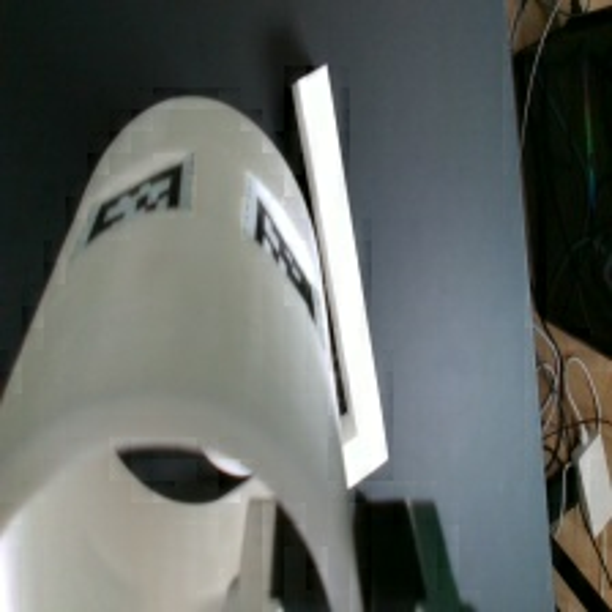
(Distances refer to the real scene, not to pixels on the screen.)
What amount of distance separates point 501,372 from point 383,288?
4.68 inches

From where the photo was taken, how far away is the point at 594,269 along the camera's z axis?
1.14 metres

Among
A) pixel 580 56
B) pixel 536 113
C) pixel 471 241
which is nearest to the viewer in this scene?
pixel 471 241

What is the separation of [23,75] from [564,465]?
158.2 centimetres

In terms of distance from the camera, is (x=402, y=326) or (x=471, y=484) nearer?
(x=402, y=326)

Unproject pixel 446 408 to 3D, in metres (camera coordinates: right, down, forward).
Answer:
(0.117, 0.052, 0.370)

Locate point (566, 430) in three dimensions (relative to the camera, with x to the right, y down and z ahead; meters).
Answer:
(0.836, 0.237, 1.413)

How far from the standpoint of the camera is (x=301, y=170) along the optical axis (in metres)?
0.32

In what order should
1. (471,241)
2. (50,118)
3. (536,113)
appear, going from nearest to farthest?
(50,118)
(471,241)
(536,113)

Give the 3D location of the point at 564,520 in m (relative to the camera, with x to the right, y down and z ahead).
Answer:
(0.846, 0.412, 1.443)

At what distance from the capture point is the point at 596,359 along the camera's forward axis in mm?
1403

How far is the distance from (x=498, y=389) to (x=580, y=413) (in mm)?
1274

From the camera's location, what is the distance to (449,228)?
351 mm

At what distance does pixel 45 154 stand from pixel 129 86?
2.40 inches

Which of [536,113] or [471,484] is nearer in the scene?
[471,484]

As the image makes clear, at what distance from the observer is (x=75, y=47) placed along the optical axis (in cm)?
28.5

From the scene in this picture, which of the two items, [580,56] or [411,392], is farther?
[580,56]

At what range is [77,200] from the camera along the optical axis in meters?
0.30

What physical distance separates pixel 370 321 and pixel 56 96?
9.45 inches

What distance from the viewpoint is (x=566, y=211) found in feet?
3.88

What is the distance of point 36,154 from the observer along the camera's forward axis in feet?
0.94

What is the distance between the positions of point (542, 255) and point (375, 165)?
1.17 metres

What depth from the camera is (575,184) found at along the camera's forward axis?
1.14 meters
